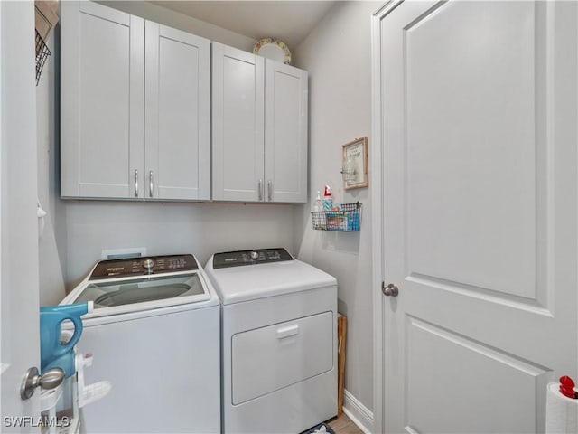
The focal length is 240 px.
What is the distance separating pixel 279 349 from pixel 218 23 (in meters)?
2.47

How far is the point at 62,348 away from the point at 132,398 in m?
0.52

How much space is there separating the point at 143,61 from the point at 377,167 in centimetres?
156

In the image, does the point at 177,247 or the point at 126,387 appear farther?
the point at 177,247

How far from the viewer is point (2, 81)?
0.45 metres

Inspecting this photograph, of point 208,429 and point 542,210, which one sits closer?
point 542,210

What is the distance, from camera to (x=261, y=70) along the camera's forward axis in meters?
1.87

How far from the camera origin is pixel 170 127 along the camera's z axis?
62.7 inches

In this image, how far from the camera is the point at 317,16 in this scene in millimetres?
1906

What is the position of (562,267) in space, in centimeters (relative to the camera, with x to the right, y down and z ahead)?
(84, 15, 76)

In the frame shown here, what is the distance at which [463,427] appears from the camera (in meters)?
1.01

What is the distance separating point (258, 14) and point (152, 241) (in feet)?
6.29

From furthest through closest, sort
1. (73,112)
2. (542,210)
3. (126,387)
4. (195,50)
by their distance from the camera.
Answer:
(195,50) → (73,112) → (126,387) → (542,210)

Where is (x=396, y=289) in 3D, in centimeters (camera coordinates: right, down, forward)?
(57, 38, 128)

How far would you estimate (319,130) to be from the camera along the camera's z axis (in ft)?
6.53

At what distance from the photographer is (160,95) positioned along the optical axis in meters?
1.56

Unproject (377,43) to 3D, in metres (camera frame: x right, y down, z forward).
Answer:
(0.49, -0.97, 1.37)

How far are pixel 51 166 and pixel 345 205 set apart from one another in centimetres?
172

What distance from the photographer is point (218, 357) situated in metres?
1.24

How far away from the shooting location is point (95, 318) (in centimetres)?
103

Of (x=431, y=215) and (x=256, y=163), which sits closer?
(x=431, y=215)

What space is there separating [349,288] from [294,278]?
43 cm

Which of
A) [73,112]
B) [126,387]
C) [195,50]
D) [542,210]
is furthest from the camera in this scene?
[195,50]
